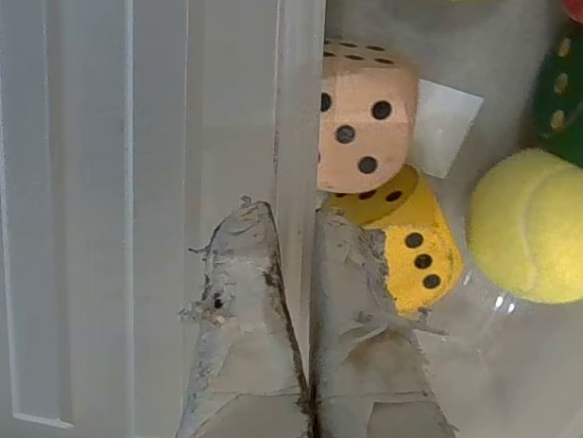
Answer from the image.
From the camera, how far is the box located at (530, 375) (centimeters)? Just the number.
33.0

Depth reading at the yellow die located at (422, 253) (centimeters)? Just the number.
25.9

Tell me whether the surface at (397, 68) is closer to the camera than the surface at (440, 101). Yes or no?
Yes.

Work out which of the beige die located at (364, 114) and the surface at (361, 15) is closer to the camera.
beige die located at (364, 114)

